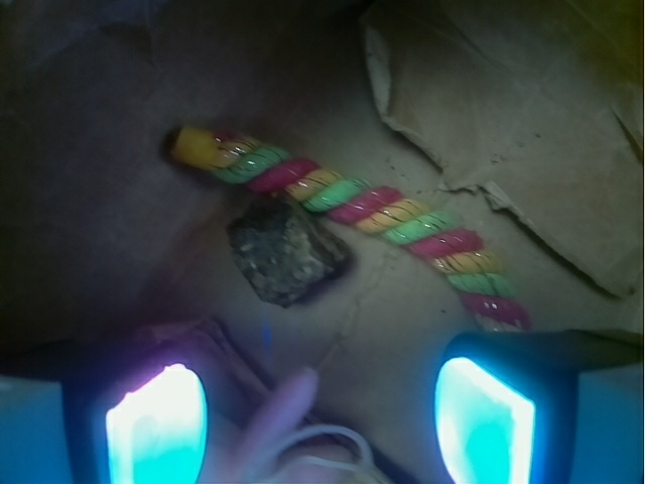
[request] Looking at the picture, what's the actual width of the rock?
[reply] About 0.034 m.
